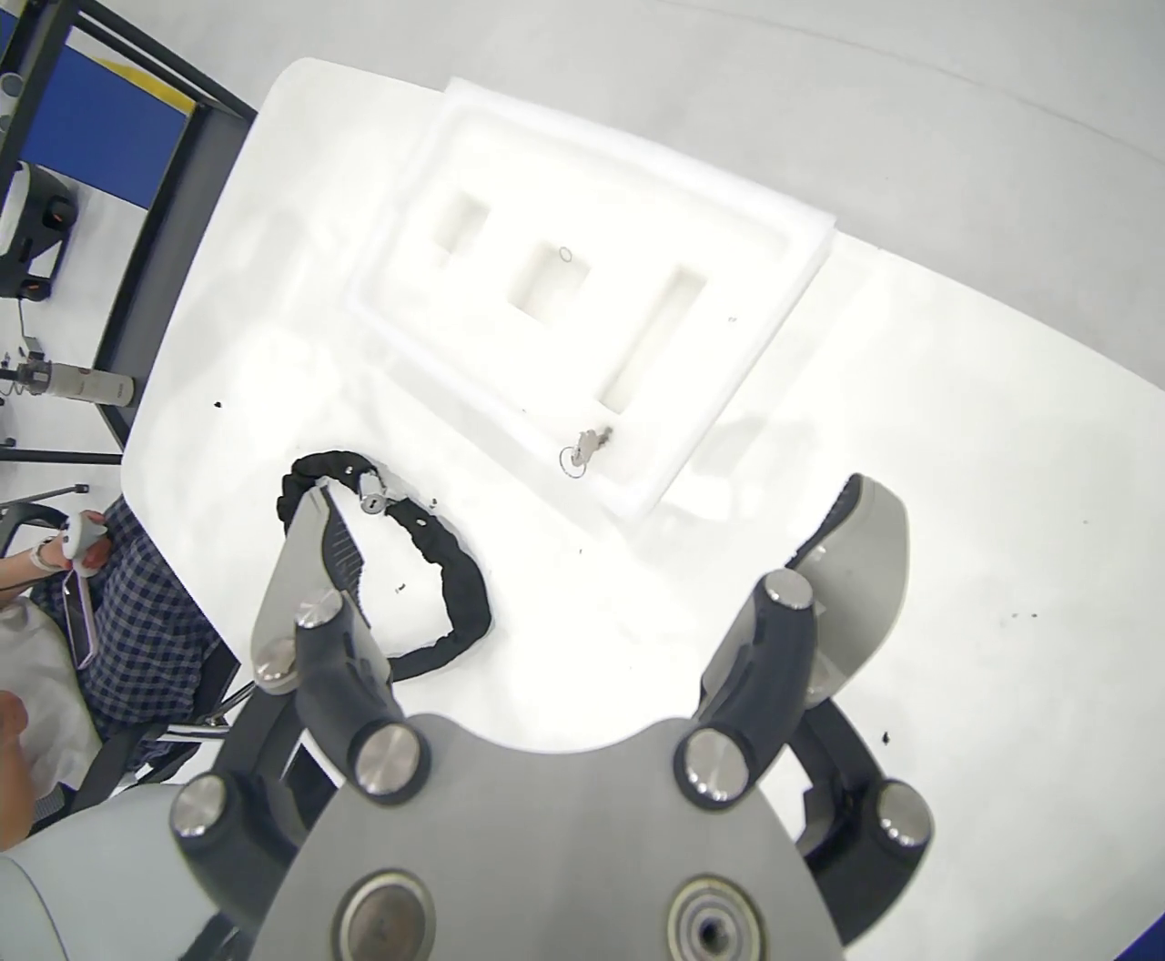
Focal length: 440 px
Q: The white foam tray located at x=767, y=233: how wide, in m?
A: roughly 0.211m
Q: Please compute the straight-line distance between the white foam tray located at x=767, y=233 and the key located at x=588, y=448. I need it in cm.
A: roughly 16.4cm
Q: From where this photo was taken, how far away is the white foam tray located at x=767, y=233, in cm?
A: roughly 24.5cm
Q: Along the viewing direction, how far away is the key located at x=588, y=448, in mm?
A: roughly 275mm
